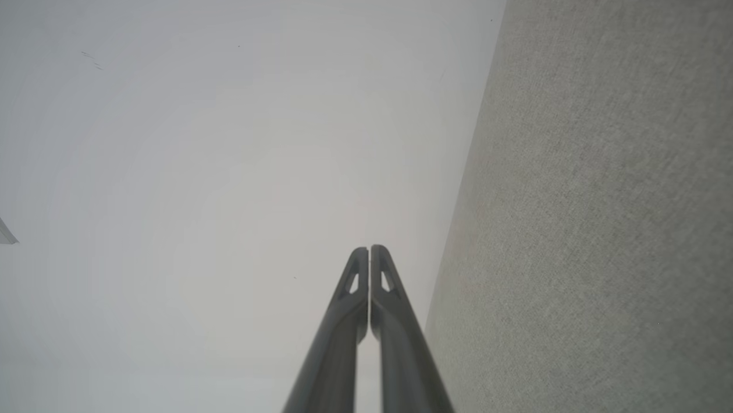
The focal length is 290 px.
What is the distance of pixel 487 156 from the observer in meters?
0.30

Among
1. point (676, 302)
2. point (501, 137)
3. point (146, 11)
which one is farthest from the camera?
point (146, 11)

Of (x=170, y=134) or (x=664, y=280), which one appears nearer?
(x=664, y=280)

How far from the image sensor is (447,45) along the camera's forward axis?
449 mm

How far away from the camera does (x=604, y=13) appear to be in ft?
0.51

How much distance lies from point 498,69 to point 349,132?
0.25 metres

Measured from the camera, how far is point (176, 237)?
54.8cm

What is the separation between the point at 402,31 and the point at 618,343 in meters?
0.45

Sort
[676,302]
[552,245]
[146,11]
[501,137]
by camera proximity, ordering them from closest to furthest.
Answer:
1. [676,302]
2. [552,245]
3. [501,137]
4. [146,11]

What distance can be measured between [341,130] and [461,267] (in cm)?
28.8

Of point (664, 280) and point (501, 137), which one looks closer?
point (664, 280)

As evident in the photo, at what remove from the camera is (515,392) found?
232mm

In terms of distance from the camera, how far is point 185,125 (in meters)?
0.45

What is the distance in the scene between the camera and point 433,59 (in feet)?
1.49

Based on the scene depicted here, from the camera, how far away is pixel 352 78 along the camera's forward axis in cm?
45.2

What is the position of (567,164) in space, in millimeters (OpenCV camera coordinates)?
(130, -27, 184)

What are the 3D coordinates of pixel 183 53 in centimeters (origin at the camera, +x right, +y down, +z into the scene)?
(-26.8, -22.3, 40.7)

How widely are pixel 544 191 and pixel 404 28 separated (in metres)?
0.35

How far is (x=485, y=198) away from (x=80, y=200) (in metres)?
0.68

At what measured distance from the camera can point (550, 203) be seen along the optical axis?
199 millimetres

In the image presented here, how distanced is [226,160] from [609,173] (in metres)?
0.50

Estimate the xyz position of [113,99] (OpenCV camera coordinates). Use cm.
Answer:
(-39.2, -16.6, 42.4)
